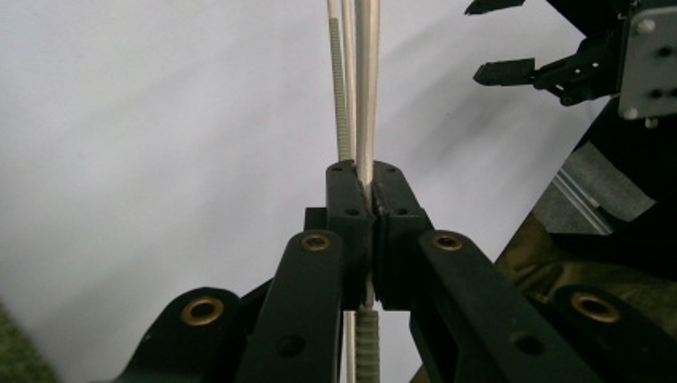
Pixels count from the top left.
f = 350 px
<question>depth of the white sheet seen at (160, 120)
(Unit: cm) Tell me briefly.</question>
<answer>The distance from the camera to the white sheet seen at (160, 120) is 25.6cm.</answer>
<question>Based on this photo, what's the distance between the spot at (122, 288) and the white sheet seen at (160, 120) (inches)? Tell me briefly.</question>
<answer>The distance of the spot at (122, 288) from the white sheet seen at (160, 120) is about 4.7in.</answer>
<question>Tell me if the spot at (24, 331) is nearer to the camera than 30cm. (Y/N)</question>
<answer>Y.</answer>
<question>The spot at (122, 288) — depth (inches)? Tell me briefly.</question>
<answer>The z-distance from the camera to the spot at (122, 288) is 8.4in.</answer>
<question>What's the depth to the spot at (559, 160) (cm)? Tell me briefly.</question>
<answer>In camera coordinates, the spot at (559, 160) has a depth of 37.4cm.</answer>
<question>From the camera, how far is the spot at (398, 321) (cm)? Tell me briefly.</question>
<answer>The spot at (398, 321) is at a depth of 25.7cm.</answer>
